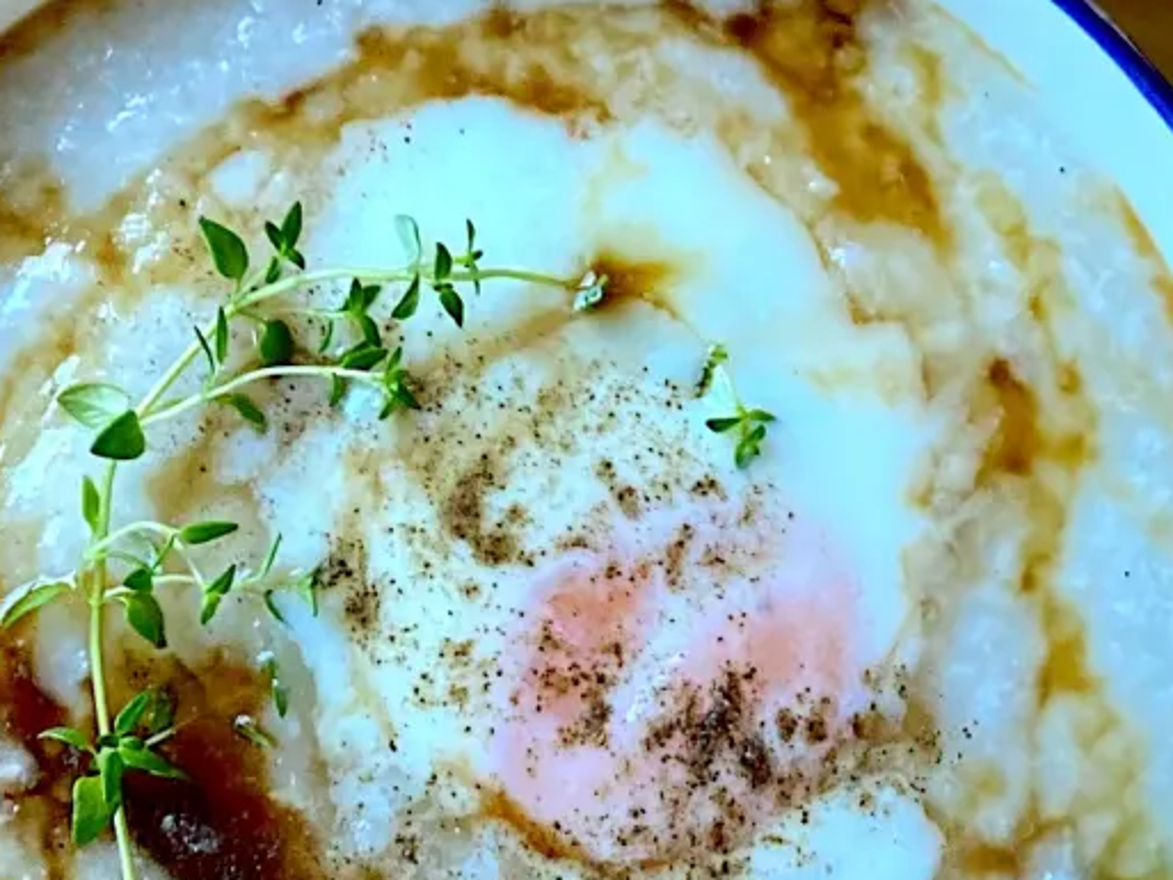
how wide is the egg yolk at <680, 689>, more than 0.03 m? Return a boolean.
=> true
From the camera, how far is the egg yolk at <680, 689>? A rough figure will do. Reply in plain English.
=> By my estimate, the egg yolk at <680, 689> is 0.41 m from the camera.
